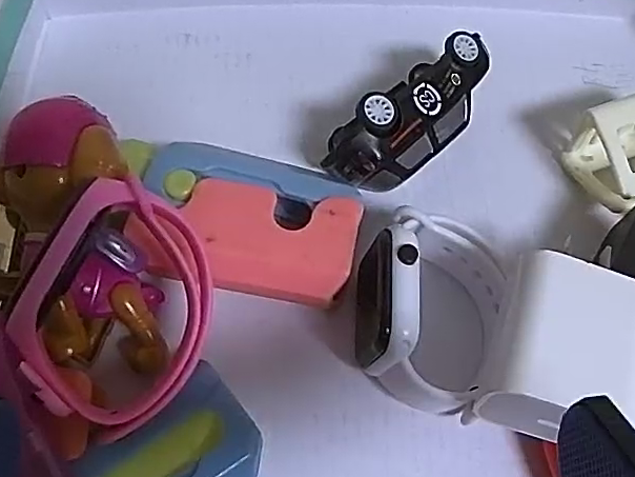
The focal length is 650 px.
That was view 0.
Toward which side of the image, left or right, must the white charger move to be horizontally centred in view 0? left
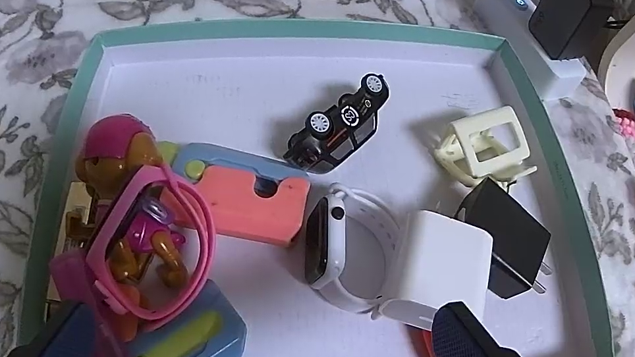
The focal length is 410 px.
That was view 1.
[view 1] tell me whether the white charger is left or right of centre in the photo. right
